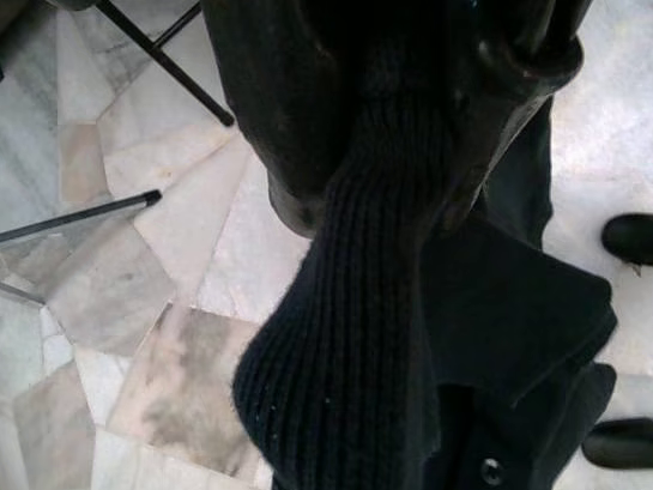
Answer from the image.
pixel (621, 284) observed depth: 65.4 centimetres
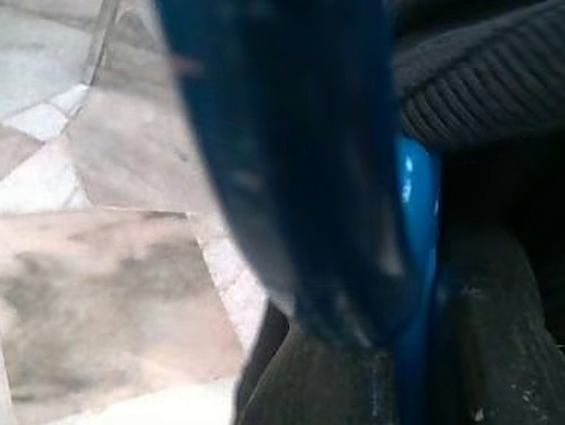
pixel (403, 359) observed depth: 7.1 centimetres
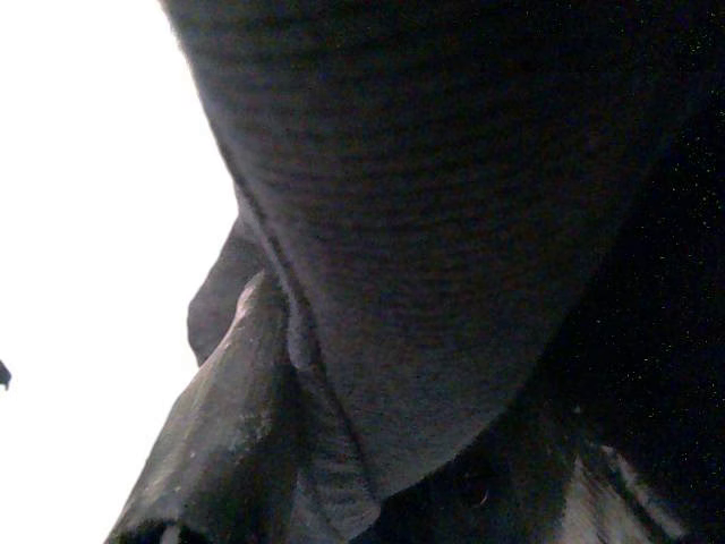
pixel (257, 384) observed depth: 6.5 centimetres
